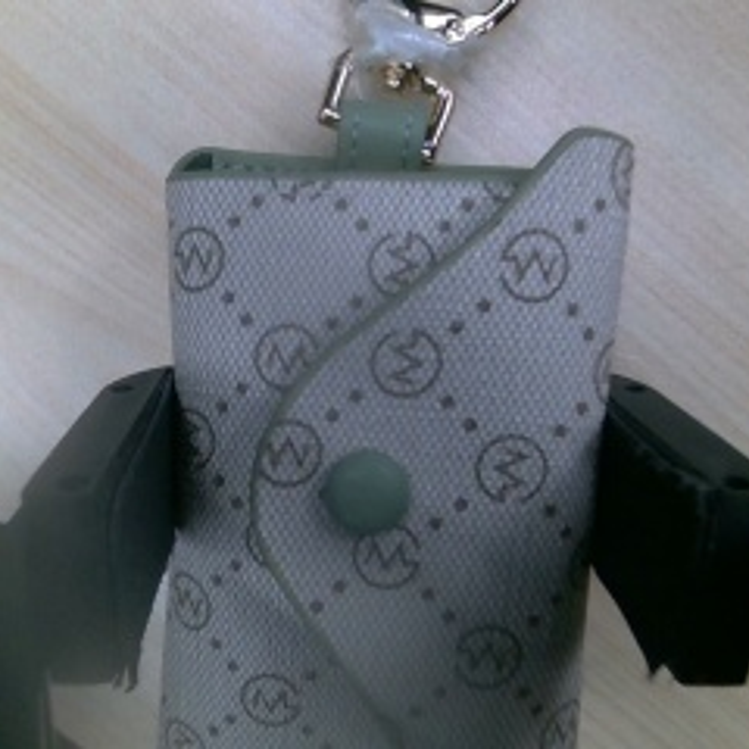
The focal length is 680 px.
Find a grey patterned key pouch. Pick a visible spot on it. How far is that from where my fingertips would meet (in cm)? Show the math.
Where the fingertips would meet: at (361, 413), depth ≈ 11.2 cm
Grey patterned key pouch: at (394, 291), depth ≈ 7.6 cm
Forward = object depth − fingertip depth = 7.6 − 11.2 = -3.6 cm
Right of the fingertips ≈ 0.1 cm
Down from the fingertips ≈ -1.6 cm
Straight-line distance = √(forward² + right² + down²) = √((-3.6)² + 0.1² + (-1.6)²) = 3.9 cm
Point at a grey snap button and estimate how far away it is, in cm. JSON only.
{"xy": [366, 488], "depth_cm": 7.7}
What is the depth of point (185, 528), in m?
0.088
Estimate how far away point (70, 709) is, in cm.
14.9
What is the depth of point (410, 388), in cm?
7.6
